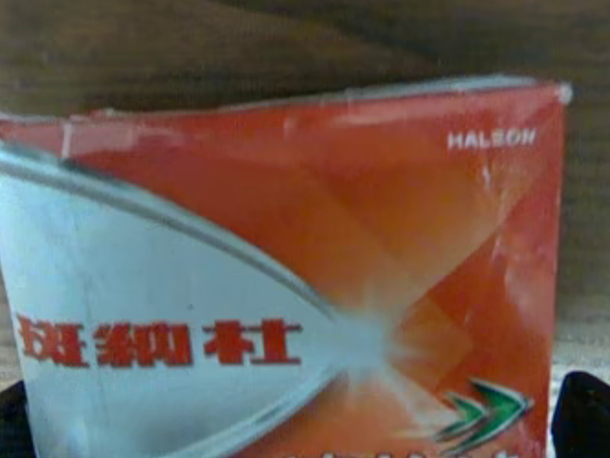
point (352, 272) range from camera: 2.5 inches
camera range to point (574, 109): 3.7 inches
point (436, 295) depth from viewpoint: 2.6 inches
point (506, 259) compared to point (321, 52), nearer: point (506, 259)
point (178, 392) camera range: 2.7 inches
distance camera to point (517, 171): 2.5 inches
